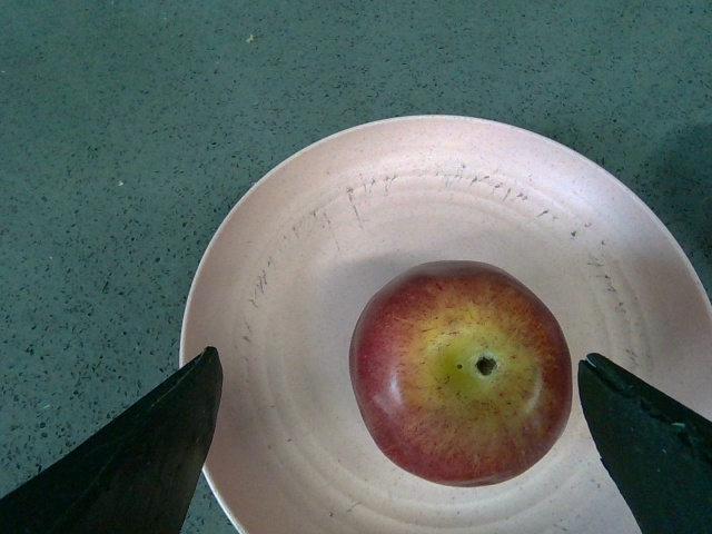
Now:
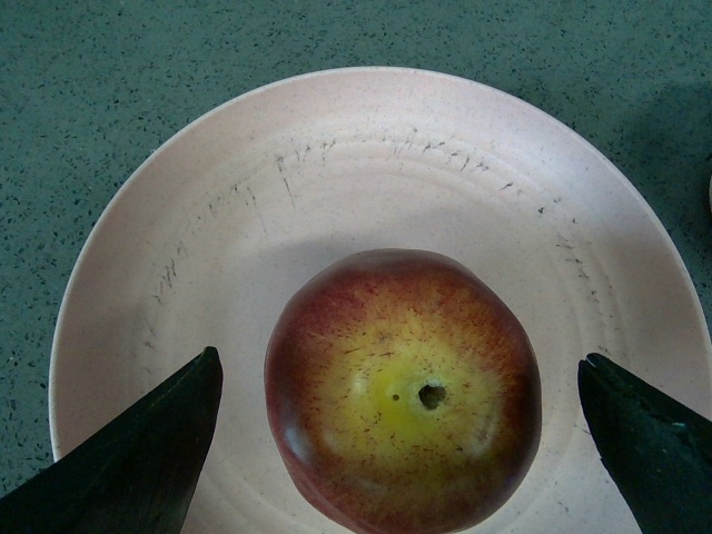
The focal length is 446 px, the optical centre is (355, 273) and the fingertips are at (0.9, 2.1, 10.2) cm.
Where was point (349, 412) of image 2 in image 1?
[426, 374]
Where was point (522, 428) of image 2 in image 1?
[556, 391]
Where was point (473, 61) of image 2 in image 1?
[512, 107]
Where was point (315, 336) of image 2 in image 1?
[399, 320]
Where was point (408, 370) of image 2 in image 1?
[469, 345]
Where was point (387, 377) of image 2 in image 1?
[454, 350]
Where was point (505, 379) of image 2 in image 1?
[543, 354]
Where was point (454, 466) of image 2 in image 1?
[505, 416]
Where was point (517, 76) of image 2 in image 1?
[552, 119]
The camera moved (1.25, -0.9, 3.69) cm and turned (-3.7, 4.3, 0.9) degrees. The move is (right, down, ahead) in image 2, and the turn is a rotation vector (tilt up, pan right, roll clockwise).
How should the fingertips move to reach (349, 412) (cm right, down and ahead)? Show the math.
Same point in image 1: (426, 374)
Lens distortion: small
Without the rotation = (426, 374) rotated by (3.7, -4.3, -0.9) degrees = (393, 342)
Parallax in y = 342 - 412 = -70 px
Pixels from centre = 342 - 273 = 69 px
Depth = (focal length × move down - pixels from centre × move ahead) / parallax = (446 × (-0.9) - 69 × 3.69) / (-70) = (-401.4 - 254.61) / (-70) = -656.01 / (-70) = 9.4 cm
Right of the camera = (x - centre x) × depth / focal length = (349 - 355) × 9.4 / 446 = -0.1 cm
Down from the camera = (y - centre y) × depth / focal length = (412 - 273) × 9.4 / 446 = 2.9 cm
From the fingertips = (right, down, depth) - fingertips = (-0.1, 2.9, 9.4) - (0.9, 2.1, 10.2) = (-1.0, 0.8, -0.8) cm
Would the fingertips close on that exact spot? yes
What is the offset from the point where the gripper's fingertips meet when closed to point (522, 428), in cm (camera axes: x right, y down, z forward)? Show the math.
Same point in image 1: (556, 391)
Lens distortion: small
Without the rotation = (556, 391) rotated by (3.7, -4.3, -0.9) degrees = (516, 355)
Parallax in y = 355 - 428 = -73 px
Pixels from centre = 355 - 273 = 82 px
Depth = (focal length × move down - pixels from centre × move ahead) / parallax = (446 × (-0.9) - 82 × 3.69) / (-73) = (-401.4 - 302.58) / (-73) = -703.98 / (-73) = 9.6 cm
Right of the camera = (x - centre x) × depth / focal length = (522 - 355) × 9.6 / 446 = 3.6 cm
Down from the camera = (y - centre y) × depth / focal length = (428 - 273) × 9.6 / 446 = 3.3 cm
From the fingertips = (right, down, depth) - fingertips = (3.6, 3.3, 9.6) - (0.9, 2.1, 10.2) = (2.7, 1.2, -0.6) cm
Would the fingertips close on that exact spot? maybe
